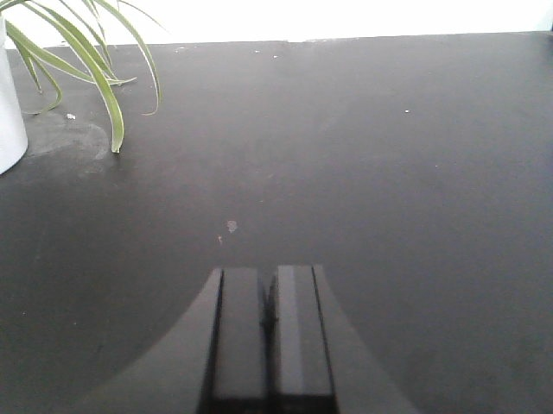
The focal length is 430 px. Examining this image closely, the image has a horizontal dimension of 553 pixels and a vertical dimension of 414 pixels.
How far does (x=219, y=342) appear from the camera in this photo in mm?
89

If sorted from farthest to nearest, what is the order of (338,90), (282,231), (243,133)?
(338,90) > (243,133) > (282,231)

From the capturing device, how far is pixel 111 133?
19.20 inches

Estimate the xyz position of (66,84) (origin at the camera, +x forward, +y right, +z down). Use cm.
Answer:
(60.8, -28.2, -14.8)

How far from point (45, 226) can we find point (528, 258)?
1.219ft

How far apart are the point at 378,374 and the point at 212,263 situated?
246 mm

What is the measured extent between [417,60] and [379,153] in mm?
285

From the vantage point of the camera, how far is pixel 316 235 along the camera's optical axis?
33.3cm

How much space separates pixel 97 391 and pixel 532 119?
0.532m

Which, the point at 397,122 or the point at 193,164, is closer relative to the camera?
the point at 193,164

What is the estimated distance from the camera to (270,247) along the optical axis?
1.064ft

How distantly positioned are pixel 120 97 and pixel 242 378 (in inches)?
21.67

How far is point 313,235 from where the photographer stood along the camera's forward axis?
13.17 inches

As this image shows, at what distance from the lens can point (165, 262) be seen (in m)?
0.315

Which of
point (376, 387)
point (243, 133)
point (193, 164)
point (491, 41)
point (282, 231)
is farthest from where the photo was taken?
point (491, 41)

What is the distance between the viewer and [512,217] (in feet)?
1.122

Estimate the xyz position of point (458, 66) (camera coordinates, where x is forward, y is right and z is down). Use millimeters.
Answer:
(617, 276, -176)

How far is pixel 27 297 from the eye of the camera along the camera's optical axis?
0.954 ft

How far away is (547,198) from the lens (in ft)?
1.180

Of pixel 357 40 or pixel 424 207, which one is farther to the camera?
pixel 357 40

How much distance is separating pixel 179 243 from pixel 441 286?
192 mm

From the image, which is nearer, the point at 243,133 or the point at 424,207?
the point at 424,207

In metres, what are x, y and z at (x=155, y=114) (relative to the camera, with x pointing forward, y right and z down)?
(0.527, -0.136, -0.093)
